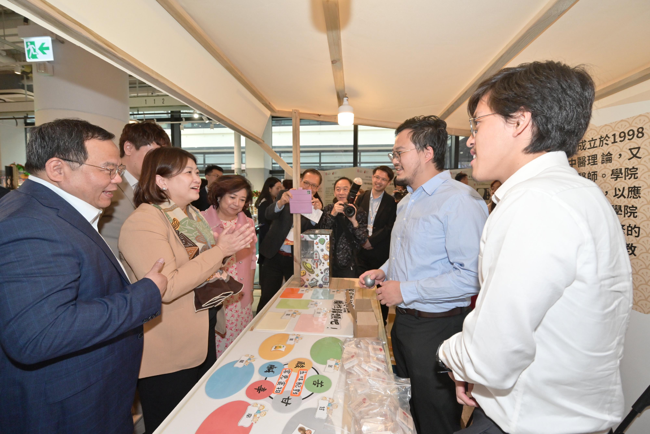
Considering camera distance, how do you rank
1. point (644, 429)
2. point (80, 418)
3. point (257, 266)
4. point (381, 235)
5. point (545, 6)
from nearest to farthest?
point (80, 418)
point (545, 6)
point (644, 429)
point (381, 235)
point (257, 266)

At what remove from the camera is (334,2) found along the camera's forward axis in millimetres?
1411

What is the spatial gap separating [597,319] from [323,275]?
188 centimetres

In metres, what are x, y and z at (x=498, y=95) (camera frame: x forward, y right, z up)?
(0.86, 0.52, 0.36)

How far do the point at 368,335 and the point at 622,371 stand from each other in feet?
6.50

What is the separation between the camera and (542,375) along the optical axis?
28.1 inches

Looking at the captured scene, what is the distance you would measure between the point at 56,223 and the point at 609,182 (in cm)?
330

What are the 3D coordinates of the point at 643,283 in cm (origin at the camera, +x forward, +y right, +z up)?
(195, 216, -45)

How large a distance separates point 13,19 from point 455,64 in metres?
5.76

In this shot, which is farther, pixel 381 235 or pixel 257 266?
pixel 257 266

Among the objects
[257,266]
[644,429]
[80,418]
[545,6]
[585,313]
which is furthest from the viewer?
[257,266]

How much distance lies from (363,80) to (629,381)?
2.93 m

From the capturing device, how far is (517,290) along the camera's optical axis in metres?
0.64

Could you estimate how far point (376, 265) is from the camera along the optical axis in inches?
124

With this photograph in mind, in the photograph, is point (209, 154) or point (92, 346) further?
point (209, 154)

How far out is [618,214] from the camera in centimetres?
215

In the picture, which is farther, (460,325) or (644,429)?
(644,429)

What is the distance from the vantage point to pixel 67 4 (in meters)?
1.01

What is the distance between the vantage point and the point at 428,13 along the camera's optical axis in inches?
61.6

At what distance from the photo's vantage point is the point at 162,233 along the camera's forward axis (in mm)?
1339

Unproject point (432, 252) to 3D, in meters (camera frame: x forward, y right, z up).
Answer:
(1.49, 0.56, -0.18)

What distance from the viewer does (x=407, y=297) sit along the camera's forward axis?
4.68 ft

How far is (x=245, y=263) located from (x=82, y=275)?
1436 mm
